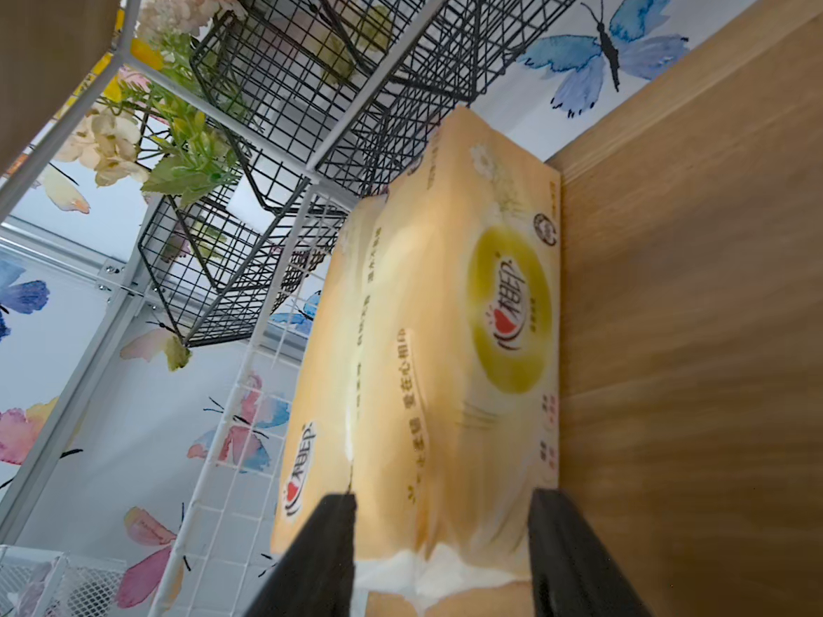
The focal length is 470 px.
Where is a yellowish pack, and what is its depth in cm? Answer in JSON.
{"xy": [423, 411], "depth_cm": 11.3}
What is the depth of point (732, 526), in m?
0.09
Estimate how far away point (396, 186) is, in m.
0.18
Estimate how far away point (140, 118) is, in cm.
30.2
